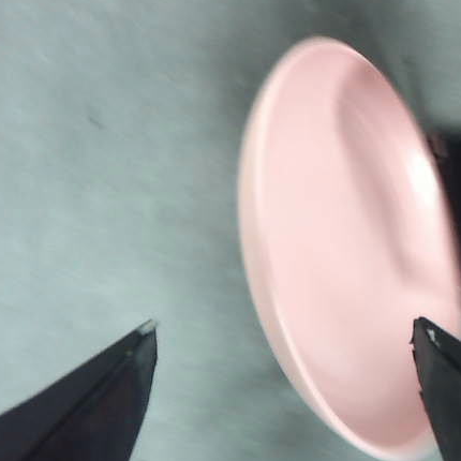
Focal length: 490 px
[request] How far to the side of the end effector does the pink plate near x=343, y=251 lie? (in metres) No need to be exact.
[reply] That's 0.03 m right.
[request] Depth to the pink plate near x=343, y=251, please. (in metres) No need to be exact.
[reply] About 0.27 m from the camera.
